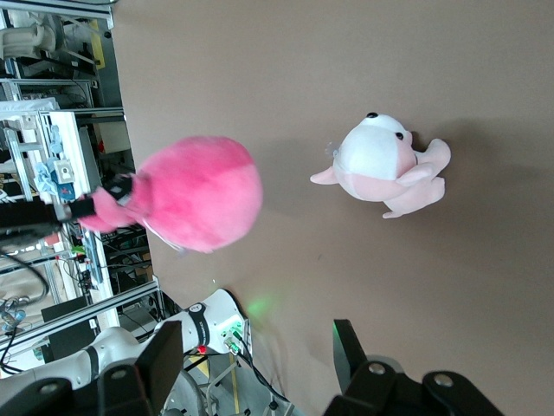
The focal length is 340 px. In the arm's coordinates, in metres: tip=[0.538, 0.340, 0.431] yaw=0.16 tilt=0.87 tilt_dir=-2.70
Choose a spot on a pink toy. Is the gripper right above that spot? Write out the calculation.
Pink toy: pixel (377, 168)
Going straight down, the gripper lands at: (514, 181)
Offset right in the picture ≈ -0.109 m
Offset up in the picture ≈ 0.024 m
Picture right, in the arm's axes = (cos(yaw), sin(yaw)) = (cos(0.16), sin(0.16)) = (0.987, 0.159)
Picture up, in the arm's axes = (-sin(yaw), cos(yaw)) = (-0.159, 0.987)
Move = offset right × picture right + offset up × picture up = -0.109 × (0.987, 0.159) + 0.024 × (-0.159, 0.987) = (-0.111, 0.006) m
New position = tip + move = (0.538, 0.340) + (-0.111, 0.006) = (0.427, 0.346) m
Length of the move = √((-0.111)² + 0.006²) = 0.111 m
Lined up (within 0.02 m)? 0.111 ≥ 0.02, so no
